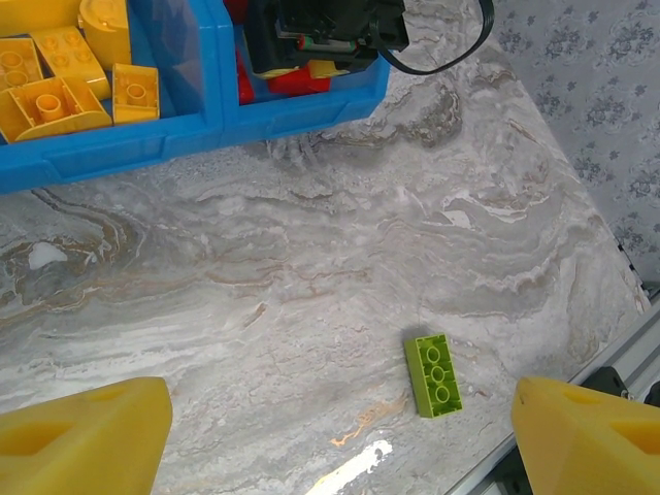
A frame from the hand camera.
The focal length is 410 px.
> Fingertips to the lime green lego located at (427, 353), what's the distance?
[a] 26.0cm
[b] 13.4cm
[a]
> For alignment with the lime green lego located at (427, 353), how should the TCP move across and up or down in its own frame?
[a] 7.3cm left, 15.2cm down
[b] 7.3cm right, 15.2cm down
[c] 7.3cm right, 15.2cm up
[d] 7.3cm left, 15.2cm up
[b]
